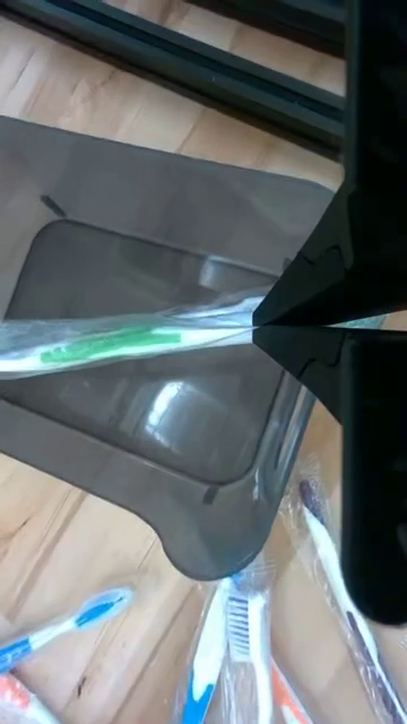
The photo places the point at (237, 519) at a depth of 19 cm.
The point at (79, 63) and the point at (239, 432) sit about 26 cm from each other.
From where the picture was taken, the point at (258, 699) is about 16 cm away.
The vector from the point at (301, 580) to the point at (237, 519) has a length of 4 cm.
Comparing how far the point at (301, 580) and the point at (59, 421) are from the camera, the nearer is the point at (301, 580).
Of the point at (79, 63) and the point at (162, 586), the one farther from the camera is the point at (79, 63).
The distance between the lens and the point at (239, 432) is 20 cm.
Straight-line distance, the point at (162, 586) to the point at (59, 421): 11 cm.
